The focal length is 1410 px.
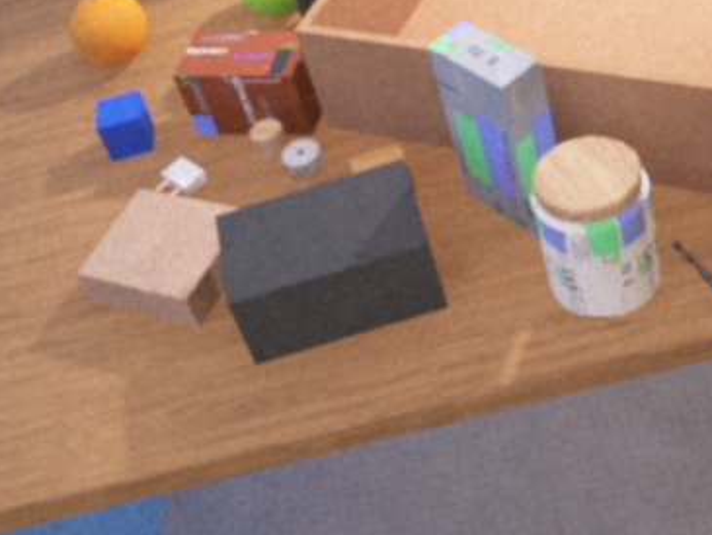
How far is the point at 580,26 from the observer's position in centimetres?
135.8

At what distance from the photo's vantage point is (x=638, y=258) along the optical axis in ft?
3.521

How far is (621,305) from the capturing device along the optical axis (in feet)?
3.606

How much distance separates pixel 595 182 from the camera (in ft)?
3.429

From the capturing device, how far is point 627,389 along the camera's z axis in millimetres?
2168

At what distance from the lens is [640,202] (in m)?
1.046

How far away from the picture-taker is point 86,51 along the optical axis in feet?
4.821

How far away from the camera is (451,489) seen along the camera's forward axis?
212.7cm

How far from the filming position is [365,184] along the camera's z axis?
1.170 m
